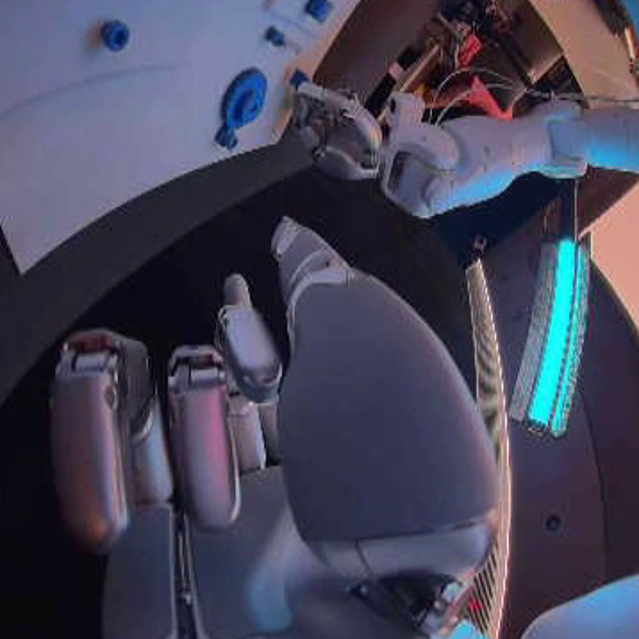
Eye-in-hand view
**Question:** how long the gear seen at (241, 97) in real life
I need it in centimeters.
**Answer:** Looks like 8.0 cm.

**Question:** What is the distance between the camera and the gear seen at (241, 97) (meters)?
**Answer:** The depth is 0.209 m.

